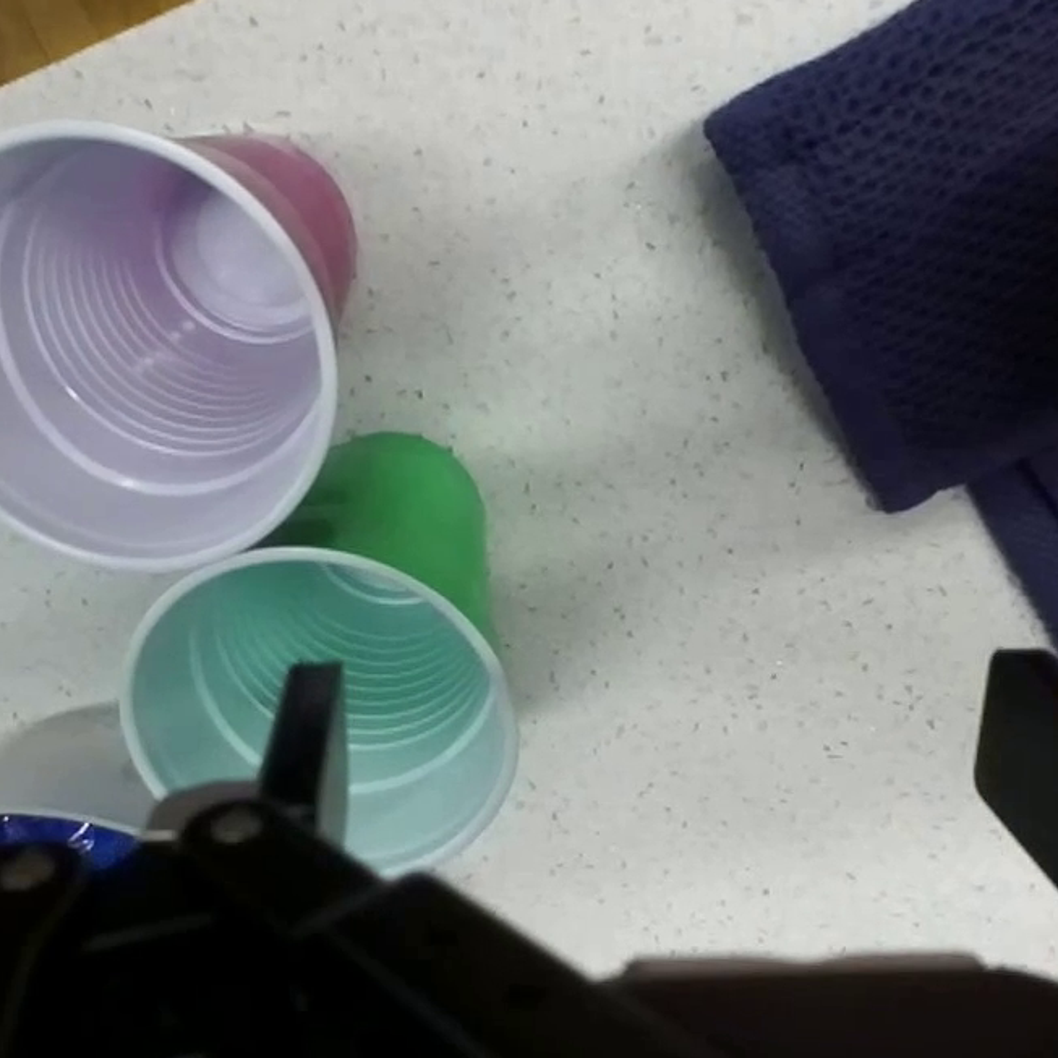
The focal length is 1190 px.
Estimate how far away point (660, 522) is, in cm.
37.0
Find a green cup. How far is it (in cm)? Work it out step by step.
Position in the image: (384, 553)
Edge pixels: (125, 692), (493, 637)
Size in pixels = sqrt((493 - 125)**2 + (692 - 637)**2) = 372 px
Physical size ~ 8.5 cm
Depth = focal length * physical size / size in pixels = 1190 * 8.5 / 372 = 27.2 cm
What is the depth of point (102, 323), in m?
0.306
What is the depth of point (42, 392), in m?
0.278
